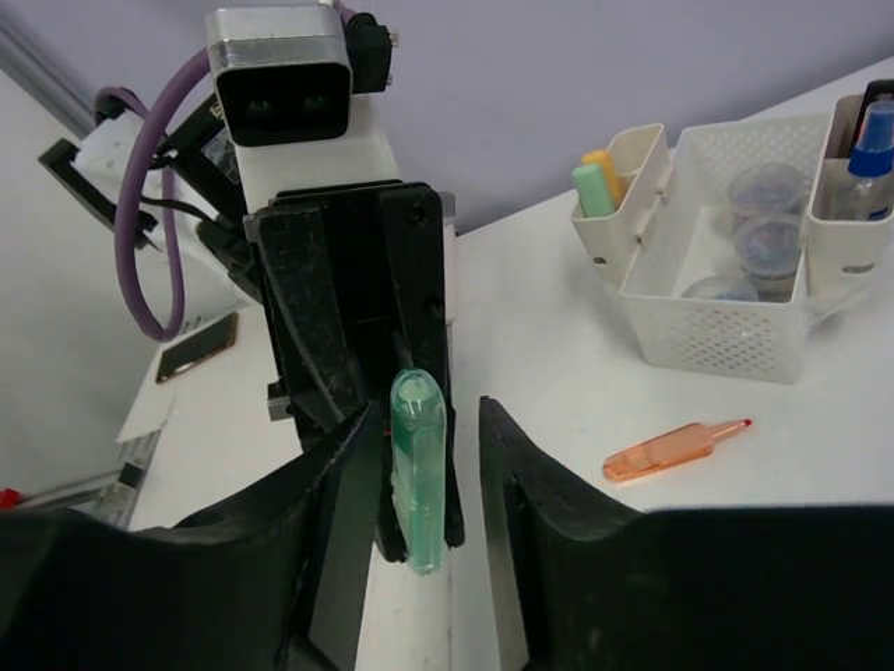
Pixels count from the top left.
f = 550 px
(1) Would a gripper moving from the orange marker @ (687, 443) to the pale green marker @ (416, 399) need to go rightward in the frame?
[A] no [B] yes
Solution: [A]
(2) From the camera's angle, does the pale green marker @ (416, 399) head right if it's pushed at the orange marker @ (687, 443)?
[A] yes [B] no
Solution: [A]
(3) Flicking between left and right images of a stereo camera here, which would appear to jump less: the pale green marker @ (416, 399) or the orange marker @ (687, 443)?
[A] the pale green marker [B] the orange marker
Solution: [B]
